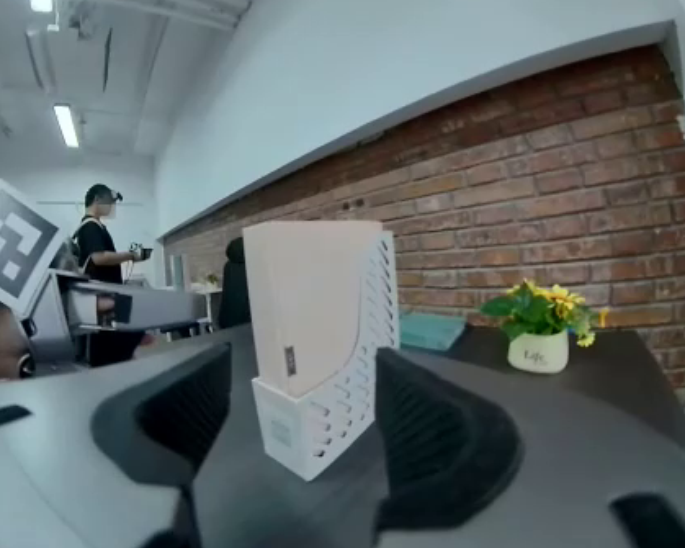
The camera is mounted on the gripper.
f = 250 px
Calculate the distance from the point at (164, 195) to the holder at (329, 432).
400.0 centimeters.
Give the 3D distance separating the point at (223, 220) and the point at (111, 59).
238.2 centimeters.
Is the point at (111, 59) more remote from the camera than the holder at (329, 432)? Reply YES or NO.
YES.
What distance separates the point at (501, 192) from the camera?
62.8 centimeters.
From the camera, how far is the point at (164, 195)?
298.5 centimeters.
Depth estimate for the point at (425, 66), please.
54.0 centimeters.
What margin of depth does the point at (223, 220) have over the point at (488, 267)?
112.1 centimeters.
